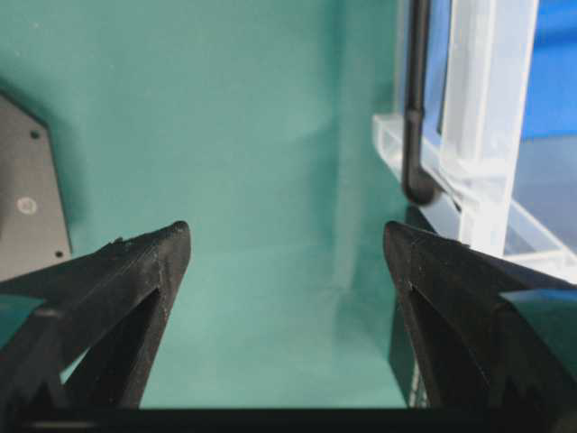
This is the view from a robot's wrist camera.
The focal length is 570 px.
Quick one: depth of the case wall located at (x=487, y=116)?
The case wall located at (x=487, y=116) is at a depth of 21.5cm.
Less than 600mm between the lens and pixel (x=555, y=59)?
yes
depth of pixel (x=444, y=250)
Measured from the camera, pixel (x=444, y=250) is 12.8cm away.
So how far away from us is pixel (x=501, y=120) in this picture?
Pixel (x=501, y=120) sits 21.6cm from the camera.
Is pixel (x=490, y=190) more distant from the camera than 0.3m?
no
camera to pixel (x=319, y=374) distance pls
Relative to the camera, pixel (x=319, y=374) sits at a depth of 46.8cm.
